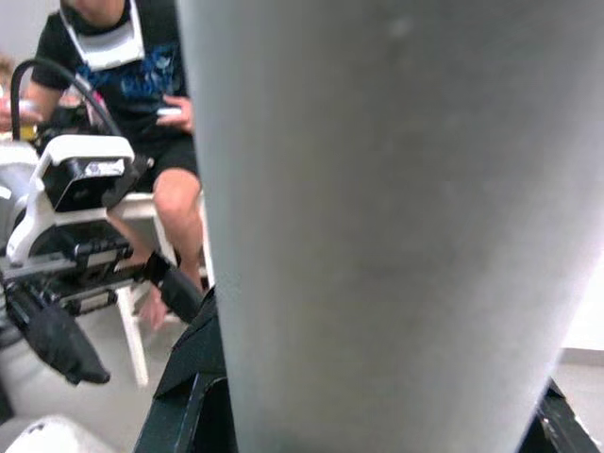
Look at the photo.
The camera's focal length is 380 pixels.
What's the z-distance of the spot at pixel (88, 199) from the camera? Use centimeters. 24 centimeters
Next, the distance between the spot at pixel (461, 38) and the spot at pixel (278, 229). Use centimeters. 3 centimeters
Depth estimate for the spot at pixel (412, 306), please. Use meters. 0.05 meters
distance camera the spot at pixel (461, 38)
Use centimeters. 4 centimeters
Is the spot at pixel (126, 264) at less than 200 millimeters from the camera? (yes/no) no
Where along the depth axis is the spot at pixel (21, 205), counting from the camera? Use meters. 0.27 meters
